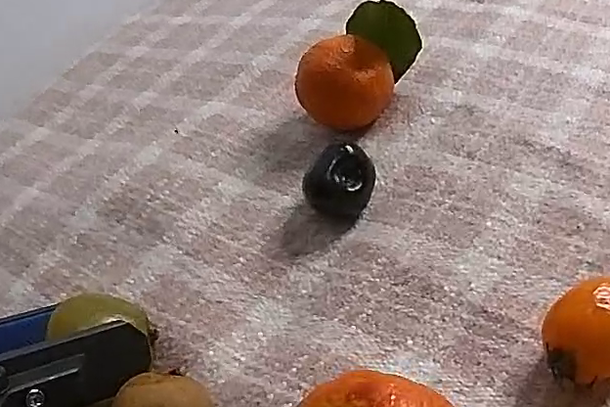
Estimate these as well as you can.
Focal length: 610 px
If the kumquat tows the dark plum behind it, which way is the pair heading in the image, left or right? right
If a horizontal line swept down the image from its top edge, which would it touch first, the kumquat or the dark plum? the dark plum
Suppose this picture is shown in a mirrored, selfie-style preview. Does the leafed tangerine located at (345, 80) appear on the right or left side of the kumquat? right
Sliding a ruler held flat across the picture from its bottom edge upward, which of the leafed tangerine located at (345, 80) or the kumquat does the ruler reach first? the kumquat
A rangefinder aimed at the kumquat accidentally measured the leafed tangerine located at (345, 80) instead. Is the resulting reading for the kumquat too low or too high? too high
